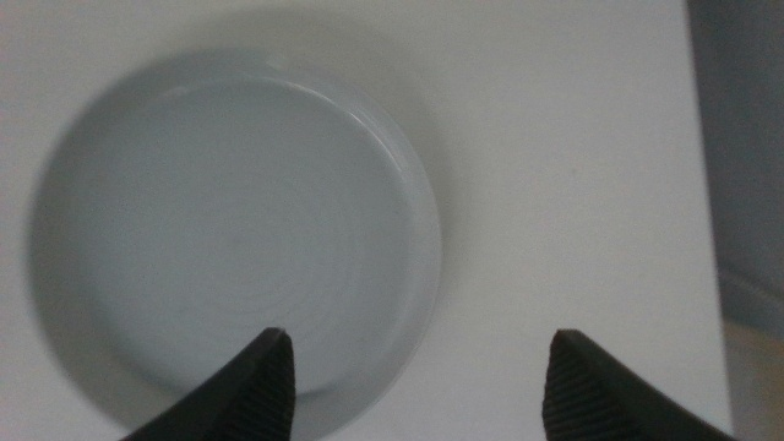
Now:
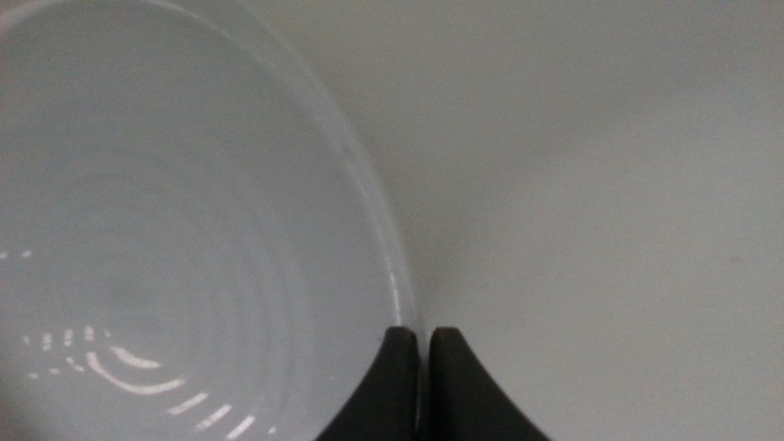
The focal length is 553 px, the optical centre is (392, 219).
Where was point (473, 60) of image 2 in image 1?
[418, 55]
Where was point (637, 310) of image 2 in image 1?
[530, 208]
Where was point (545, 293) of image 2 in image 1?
[473, 202]
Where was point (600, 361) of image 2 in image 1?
[510, 244]
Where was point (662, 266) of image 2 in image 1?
[541, 179]
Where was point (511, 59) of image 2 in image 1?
[442, 54]
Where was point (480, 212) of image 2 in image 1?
[429, 151]
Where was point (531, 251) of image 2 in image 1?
[462, 175]
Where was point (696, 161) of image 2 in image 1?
[555, 112]
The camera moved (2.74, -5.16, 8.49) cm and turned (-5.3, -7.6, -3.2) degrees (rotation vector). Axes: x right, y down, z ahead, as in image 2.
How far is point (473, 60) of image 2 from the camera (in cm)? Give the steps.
Same point in image 1: (418, 55)
Lens distortion: small
With the camera's turn undone = (418, 55) rotated by (5.3, 7.6, 3.2) degrees = (506, -2)
Parallax in y = -2 - 60 = -62 px
Pixels from centre = -2 - 219 = -221 px
Depth = (focal length · move down - pixels from centre · move ahead) / parallax = (553 · (-5.16) - (-221) · 8.49) / (-62) = (-2853.48 - (-1876.29)) / (-62) = -977.19 / (-62) = 15.8 cm
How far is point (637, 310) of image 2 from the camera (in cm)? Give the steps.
Same point in image 1: (530, 208)
Lens distortion: small
With the camera's turn undone = (530, 208) rotated by (5.3, 7.6, 3.2) degrees = (614, 165)
Parallax in y = 165 - 310 = -145 px
Pixels from centre = 165 - 219 = -54 px
Depth = (focal length · move down - pixels from centre · move ahead) / parallax = (553 · (-5.16) - (-54) · 8.49) / (-145) = (-2853.48 - (-458.46)) / (-145) = -2395.02 / (-145) = 16.5 cm
